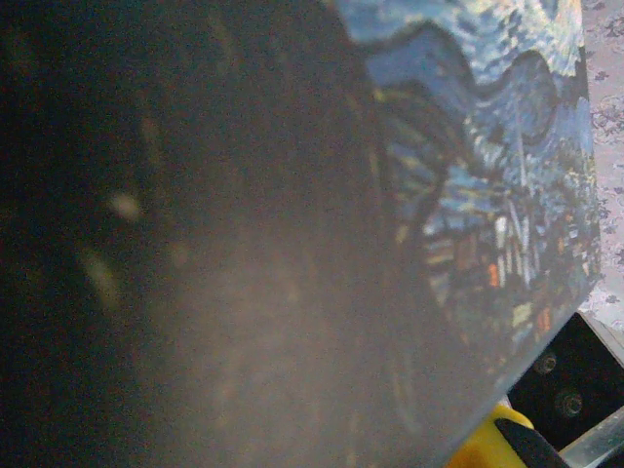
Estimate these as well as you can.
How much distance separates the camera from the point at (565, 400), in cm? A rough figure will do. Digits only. 12
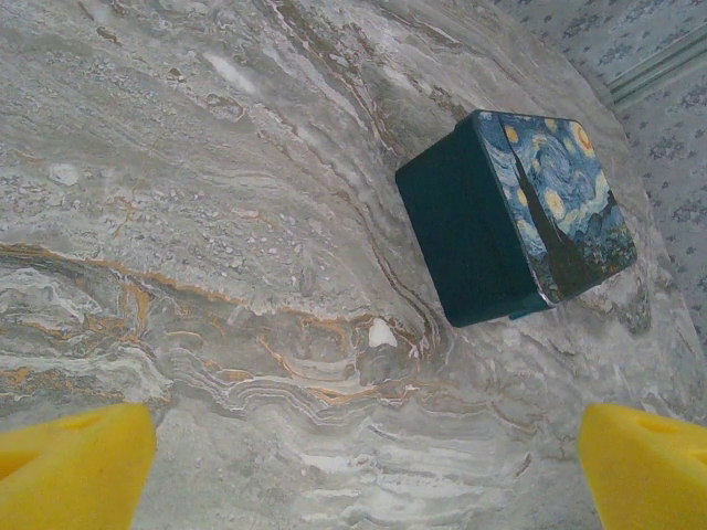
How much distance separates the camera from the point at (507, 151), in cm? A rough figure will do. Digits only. 27
